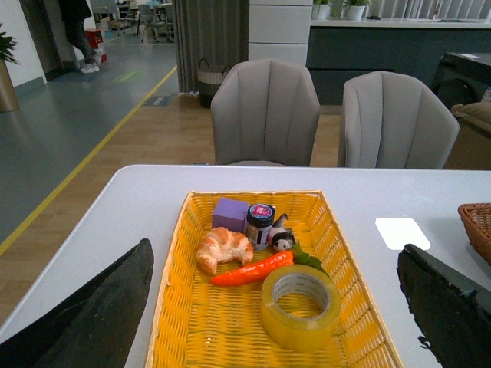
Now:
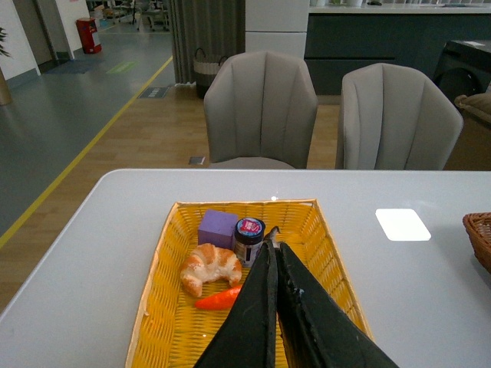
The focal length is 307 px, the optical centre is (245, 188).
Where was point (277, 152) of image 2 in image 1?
[281, 155]
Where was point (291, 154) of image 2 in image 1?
[294, 156]
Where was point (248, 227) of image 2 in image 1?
[259, 211]
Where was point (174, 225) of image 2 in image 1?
[189, 211]
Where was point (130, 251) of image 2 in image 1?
[147, 236]
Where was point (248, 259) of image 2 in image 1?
[258, 242]
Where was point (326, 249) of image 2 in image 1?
[331, 233]
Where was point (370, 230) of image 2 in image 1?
[372, 221]
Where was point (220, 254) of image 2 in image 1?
[233, 236]
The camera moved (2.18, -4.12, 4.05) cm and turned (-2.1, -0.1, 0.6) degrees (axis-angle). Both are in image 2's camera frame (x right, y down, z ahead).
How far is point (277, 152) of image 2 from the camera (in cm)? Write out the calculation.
In image 1: (281, 155)
Lens distortion: small
Corrected for the turn = (281, 155) rotated by (2.1, 0.1, -0.6) degrees = (281, 143)
Parallax in y = 143 − 152 = -9 px, too small to triangulate
Depth ≈ 120.3 cm
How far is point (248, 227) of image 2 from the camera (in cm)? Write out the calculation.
In image 1: (259, 211)
Lens distortion: small
Corrected for the turn = (259, 211) rotated by (2.1, 0.1, -0.6) degrees = (260, 200)
Parallax in y = 200 − 227 = -27 px
Pixels from centre = 200 − 188 = 12 px
Depth = (focal length × move down − pixels from centre × move ahead) ÷ parallax = (307 × (-4.12) − 12 × 4.05) ÷ (-27) = (-1264.84 − 48.6) ÷ (-27) = -1313.44 ÷ (-27) = 48.6 cm
